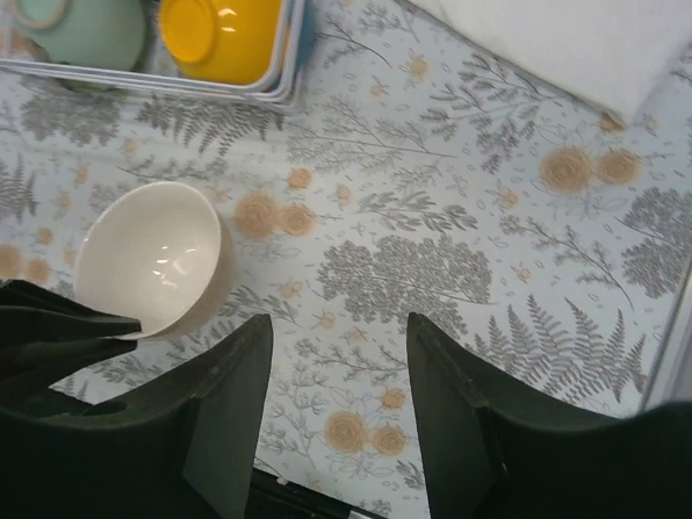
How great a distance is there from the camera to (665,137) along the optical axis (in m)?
0.374

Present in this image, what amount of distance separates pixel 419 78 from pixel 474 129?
0.068 metres

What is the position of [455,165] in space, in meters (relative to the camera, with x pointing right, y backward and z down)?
(0.097, -0.404, -0.083)

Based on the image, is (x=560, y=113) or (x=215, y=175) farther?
(x=215, y=175)

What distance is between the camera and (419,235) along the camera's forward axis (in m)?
0.410

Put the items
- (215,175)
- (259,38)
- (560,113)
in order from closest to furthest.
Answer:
(259,38), (560,113), (215,175)

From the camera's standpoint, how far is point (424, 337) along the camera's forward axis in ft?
0.394

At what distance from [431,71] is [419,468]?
358 millimetres

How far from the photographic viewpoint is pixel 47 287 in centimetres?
47.9

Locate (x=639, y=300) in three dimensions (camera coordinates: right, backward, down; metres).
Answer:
(0.245, -0.378, 0.034)

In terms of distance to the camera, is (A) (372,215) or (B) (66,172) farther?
(B) (66,172)

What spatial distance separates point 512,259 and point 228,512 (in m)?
0.351

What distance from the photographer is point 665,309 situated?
37.5cm

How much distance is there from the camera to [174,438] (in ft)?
0.213

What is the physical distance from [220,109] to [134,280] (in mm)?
190

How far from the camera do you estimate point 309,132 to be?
42.8 cm

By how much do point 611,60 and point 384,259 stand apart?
0.245m

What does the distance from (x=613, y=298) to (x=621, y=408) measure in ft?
0.303

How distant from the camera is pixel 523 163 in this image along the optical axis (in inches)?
15.53

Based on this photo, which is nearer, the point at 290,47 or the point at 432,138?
the point at 290,47

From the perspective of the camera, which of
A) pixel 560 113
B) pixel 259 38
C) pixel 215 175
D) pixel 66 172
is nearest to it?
pixel 259 38

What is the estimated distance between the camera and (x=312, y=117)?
0.427 metres

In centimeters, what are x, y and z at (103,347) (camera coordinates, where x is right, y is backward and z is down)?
(-15.0, -27.9, 5.5)
